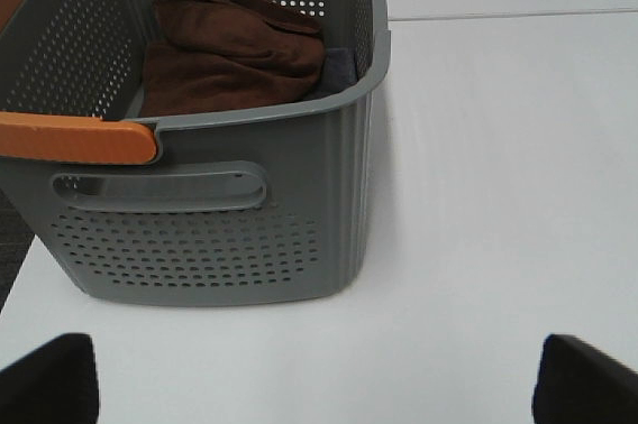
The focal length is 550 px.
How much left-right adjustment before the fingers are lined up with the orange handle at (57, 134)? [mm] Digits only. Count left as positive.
120
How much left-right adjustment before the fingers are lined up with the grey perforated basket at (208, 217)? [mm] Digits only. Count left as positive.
61
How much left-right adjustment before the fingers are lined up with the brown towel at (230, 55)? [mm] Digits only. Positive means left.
76
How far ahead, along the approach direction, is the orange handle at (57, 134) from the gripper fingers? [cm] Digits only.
15.9
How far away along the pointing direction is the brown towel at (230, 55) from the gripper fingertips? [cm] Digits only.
44.1
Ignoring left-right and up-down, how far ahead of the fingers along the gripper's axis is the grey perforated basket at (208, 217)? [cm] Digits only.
20.1
